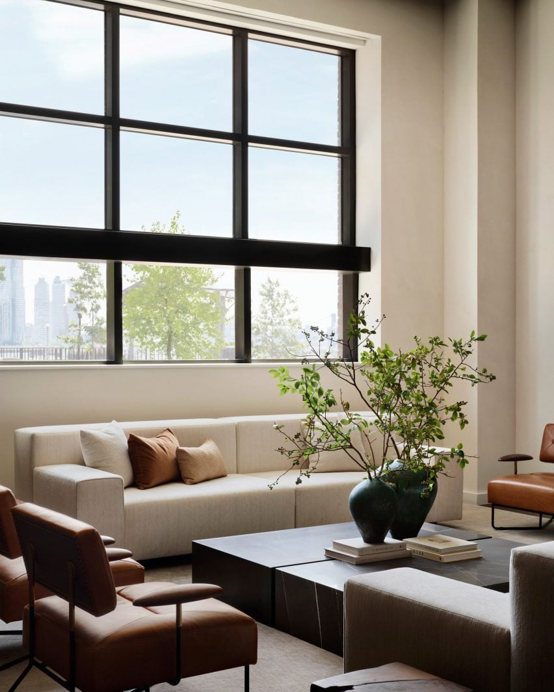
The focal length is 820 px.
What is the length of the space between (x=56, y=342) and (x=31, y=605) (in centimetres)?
383

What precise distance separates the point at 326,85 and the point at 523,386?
351 cm

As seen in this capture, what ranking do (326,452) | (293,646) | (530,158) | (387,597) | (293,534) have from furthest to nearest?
(530,158) > (326,452) > (293,534) > (293,646) > (387,597)

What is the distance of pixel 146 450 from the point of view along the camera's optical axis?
5.67m

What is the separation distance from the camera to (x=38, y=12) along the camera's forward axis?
260 inches

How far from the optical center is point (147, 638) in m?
2.79

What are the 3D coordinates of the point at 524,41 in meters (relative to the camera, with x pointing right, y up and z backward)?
(2.39, 2.94, -7.93)

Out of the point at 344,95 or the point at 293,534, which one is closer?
the point at 293,534

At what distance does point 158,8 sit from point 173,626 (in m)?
5.62

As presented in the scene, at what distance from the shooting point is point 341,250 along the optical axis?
25.8 ft

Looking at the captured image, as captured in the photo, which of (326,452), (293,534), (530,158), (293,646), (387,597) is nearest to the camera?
(387,597)

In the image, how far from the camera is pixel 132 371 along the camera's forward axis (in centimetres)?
668

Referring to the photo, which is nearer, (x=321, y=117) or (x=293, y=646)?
(x=293, y=646)

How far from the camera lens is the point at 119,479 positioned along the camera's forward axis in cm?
509

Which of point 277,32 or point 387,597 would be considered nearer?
point 387,597

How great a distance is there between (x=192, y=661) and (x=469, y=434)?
17.6 feet

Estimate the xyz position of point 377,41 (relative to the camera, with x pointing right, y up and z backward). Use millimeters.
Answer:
(968, 2939, -7930)

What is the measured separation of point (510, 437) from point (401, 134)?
312 centimetres

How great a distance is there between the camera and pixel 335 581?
3750 mm

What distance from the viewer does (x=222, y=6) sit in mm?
7098

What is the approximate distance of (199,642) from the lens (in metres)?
2.89

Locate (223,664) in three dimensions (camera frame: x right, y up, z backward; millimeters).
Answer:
(-193, -1144, -2955)

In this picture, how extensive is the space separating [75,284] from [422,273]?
3.38 meters
